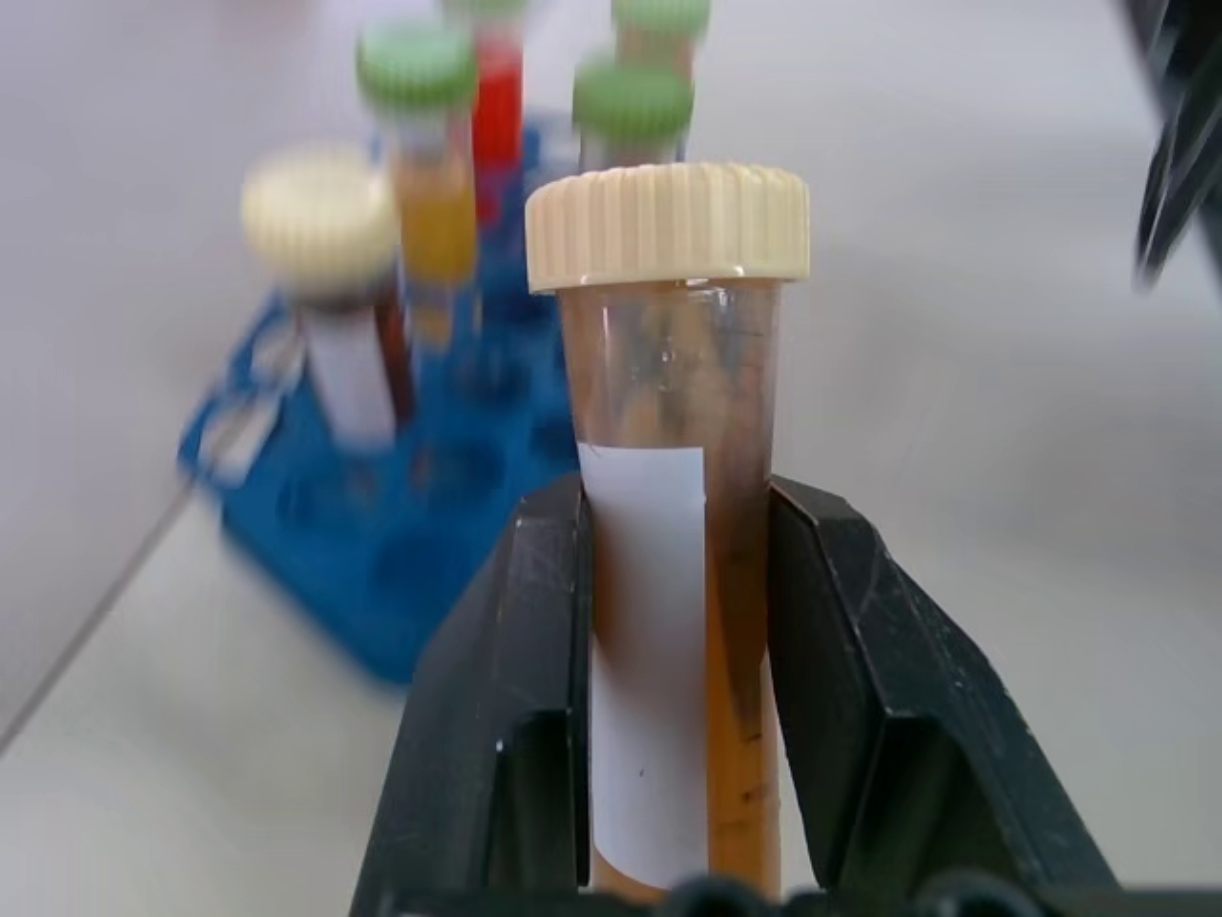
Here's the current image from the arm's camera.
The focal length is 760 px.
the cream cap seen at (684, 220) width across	1.2 cm
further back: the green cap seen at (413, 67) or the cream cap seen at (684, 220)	the green cap
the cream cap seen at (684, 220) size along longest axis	3.2 cm
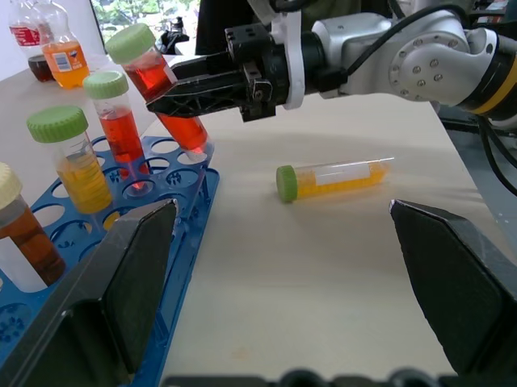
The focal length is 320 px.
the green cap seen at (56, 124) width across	3.4 cm
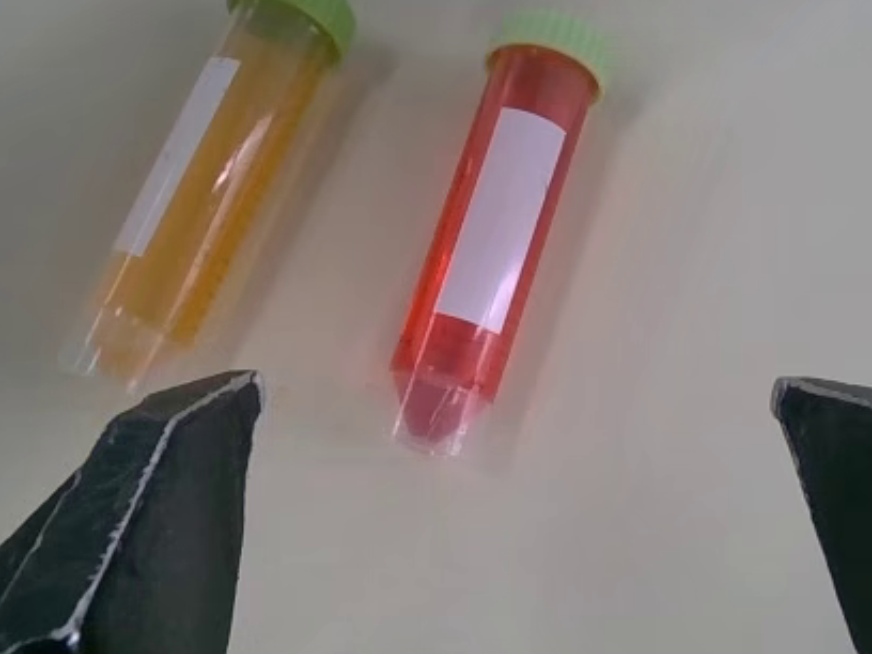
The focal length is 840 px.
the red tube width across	2.6 cm
